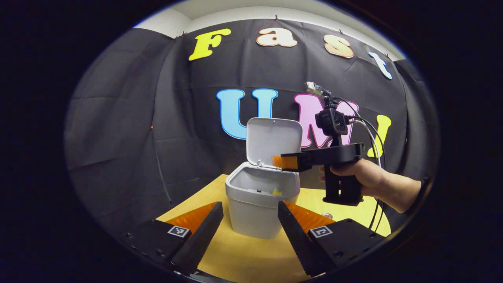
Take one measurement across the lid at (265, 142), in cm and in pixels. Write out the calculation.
True size ~ 19.6 cm
Opposite edges: (246, 141), (300, 144)
Size in the image = sqrt((300 - 246)**2 + (144 - 141)**2) = 54 px
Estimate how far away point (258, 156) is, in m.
0.476
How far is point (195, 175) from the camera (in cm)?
91.8
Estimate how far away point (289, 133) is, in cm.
40.2
